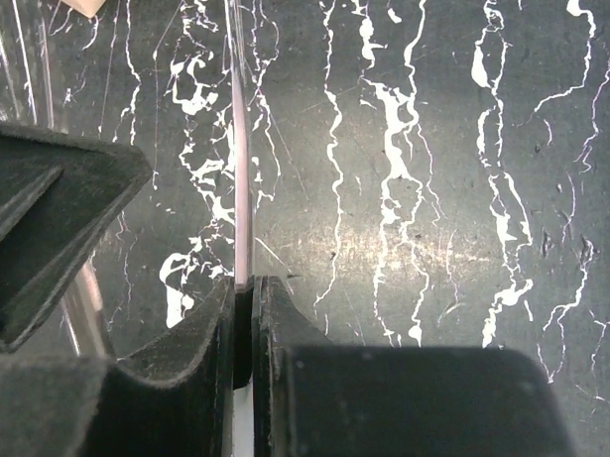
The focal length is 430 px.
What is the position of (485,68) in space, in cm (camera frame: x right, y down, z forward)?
(11.1, -9.9, 27.6)

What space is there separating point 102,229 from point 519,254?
223 millimetres

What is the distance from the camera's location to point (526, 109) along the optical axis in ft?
0.887

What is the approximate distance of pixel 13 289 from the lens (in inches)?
4.38

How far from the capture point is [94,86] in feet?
0.938

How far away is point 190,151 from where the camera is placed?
274 millimetres

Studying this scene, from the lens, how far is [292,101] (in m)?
0.278

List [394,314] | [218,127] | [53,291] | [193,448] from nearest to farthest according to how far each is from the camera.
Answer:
[193,448]
[53,291]
[394,314]
[218,127]

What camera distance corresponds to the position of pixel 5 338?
0.105 metres

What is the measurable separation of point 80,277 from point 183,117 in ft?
0.402

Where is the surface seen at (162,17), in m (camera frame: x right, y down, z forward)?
(-0.100, -0.147, 0.293)

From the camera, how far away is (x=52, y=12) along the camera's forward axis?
11.72 inches

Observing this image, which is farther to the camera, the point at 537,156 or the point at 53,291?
the point at 537,156

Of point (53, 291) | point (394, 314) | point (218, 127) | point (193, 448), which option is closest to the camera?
point (193, 448)

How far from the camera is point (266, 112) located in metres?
0.277

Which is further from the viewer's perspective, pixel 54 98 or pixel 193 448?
pixel 54 98

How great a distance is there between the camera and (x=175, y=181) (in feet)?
0.890

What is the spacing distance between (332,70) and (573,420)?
0.800 feet

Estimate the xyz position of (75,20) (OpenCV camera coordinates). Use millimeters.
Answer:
(-164, -149, 296)

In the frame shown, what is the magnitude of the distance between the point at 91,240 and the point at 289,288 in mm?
142

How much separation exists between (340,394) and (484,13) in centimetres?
31.2

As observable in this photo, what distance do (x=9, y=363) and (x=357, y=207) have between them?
24.0cm
